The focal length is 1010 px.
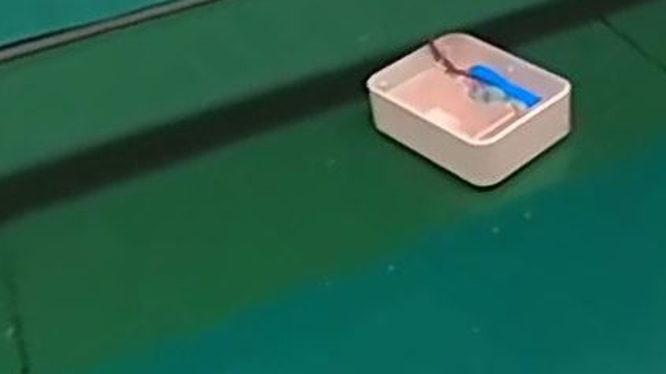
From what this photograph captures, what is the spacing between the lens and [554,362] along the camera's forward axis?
0.562 metres

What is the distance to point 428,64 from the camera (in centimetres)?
75.4

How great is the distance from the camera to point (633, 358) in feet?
1.830

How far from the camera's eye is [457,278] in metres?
0.614

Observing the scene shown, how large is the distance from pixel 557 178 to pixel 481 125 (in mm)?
72

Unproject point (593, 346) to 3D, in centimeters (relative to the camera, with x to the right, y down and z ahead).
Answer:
(14.7, 9.0, 56.4)

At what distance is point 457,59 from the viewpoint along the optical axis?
773 mm

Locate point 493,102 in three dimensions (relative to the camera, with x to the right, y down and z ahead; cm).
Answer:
(11.4, -6.0, 70.6)

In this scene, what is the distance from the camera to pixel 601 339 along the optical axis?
566 millimetres

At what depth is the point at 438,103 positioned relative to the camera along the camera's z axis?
0.753 meters

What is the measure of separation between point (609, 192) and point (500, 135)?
8.5 cm

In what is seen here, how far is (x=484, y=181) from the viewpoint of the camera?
0.692 m

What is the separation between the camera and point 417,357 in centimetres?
58.7

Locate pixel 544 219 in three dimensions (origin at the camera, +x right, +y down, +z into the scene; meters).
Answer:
(0.137, 0.021, 0.645)
